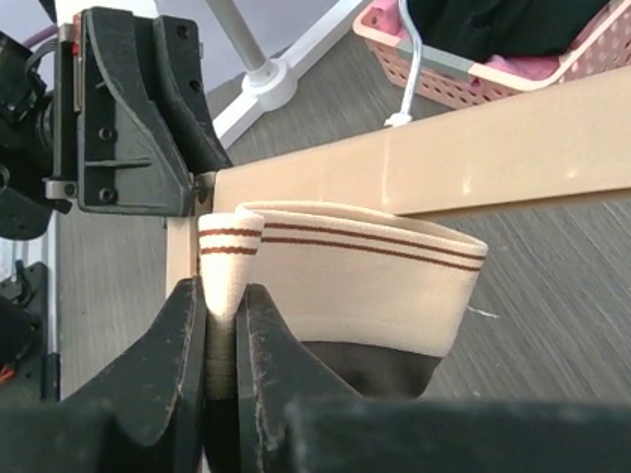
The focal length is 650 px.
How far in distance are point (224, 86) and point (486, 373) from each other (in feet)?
1.582

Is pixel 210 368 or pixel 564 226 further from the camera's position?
pixel 564 226

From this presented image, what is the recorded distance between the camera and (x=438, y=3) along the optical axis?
1.896 feet

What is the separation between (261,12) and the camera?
0.806m

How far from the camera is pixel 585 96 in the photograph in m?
0.150

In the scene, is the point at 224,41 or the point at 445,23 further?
the point at 224,41

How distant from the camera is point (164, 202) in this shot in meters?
0.273

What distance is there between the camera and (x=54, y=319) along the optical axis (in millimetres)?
659

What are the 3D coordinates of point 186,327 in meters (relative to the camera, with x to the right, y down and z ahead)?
(-0.022, 0.015, 0.107)

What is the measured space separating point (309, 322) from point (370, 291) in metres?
0.019

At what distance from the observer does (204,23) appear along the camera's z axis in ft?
2.584

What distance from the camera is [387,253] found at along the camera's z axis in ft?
0.570

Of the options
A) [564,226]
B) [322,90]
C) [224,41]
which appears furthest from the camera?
[224,41]

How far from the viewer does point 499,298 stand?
0.489 meters

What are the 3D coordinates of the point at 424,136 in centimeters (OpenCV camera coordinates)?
(2.9, -2.7, 18.2)

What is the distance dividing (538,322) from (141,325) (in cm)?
34.7

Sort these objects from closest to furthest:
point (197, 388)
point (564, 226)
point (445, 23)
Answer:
1. point (197, 388)
2. point (564, 226)
3. point (445, 23)

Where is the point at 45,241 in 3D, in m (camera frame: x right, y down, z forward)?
(-0.322, 0.007, 0.741)

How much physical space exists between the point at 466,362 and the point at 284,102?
1.195ft

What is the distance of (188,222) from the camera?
10.53 inches

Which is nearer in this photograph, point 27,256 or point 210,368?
point 210,368

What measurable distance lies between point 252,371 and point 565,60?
1.563ft

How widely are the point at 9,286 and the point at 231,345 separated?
0.675 metres
